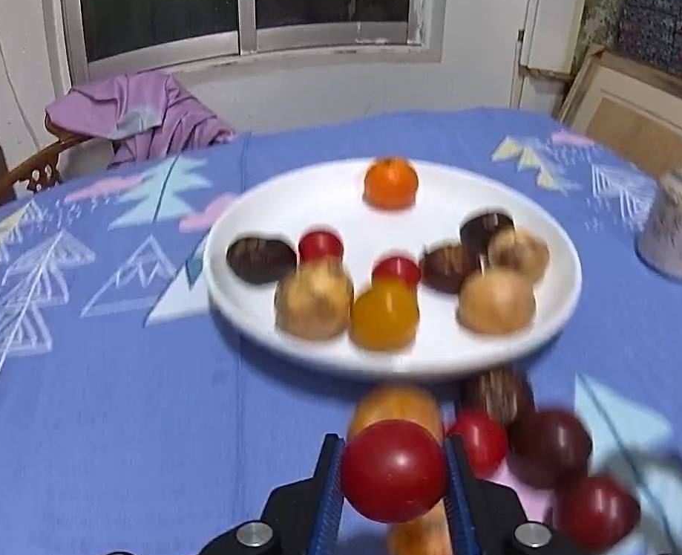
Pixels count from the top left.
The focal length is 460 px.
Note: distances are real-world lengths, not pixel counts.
**Question:** Compute the norm of the vector from pixel 58,342 to pixel 220,411. Reply in plain English.
**Answer:** The segment joining pixel 58,342 and pixel 220,411 has a length of 6 inches.

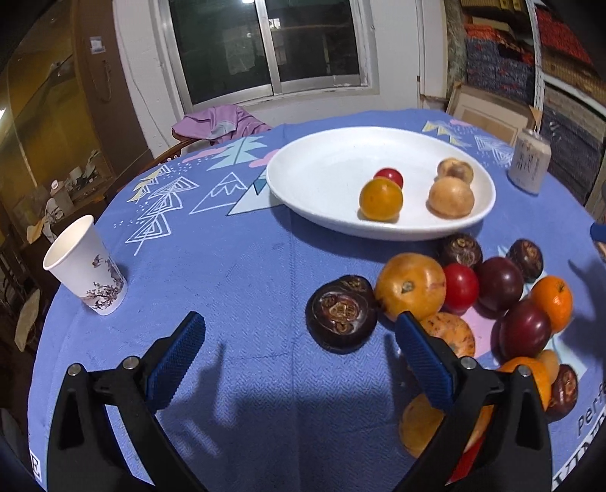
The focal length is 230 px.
**Question:** Compute the norm of the vector from pixel 446,421 to pixel 341,64. Reply in plain English.
**Answer:** The segment joining pixel 446,421 and pixel 341,64 has a length of 61 inches.

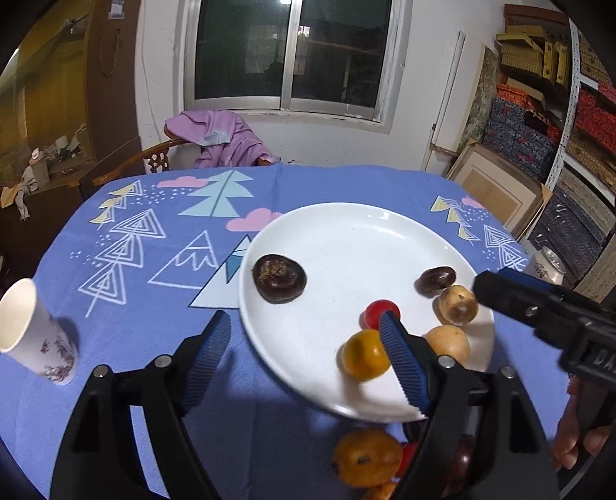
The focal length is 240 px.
**Question:** Compute the norm of the vector from pixel 486,172 to pixel 422,315. Reply in plain English.
**Answer:** The segment joining pixel 486,172 and pixel 422,315 has a length of 51 inches.

